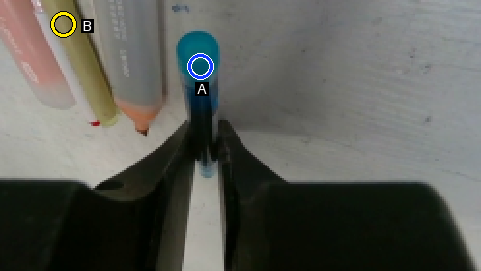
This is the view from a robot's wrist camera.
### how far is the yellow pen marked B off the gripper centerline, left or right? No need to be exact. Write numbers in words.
Left fifty-seven millimetres

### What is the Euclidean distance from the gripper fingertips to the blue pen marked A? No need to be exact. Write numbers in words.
Sixty-six millimetres

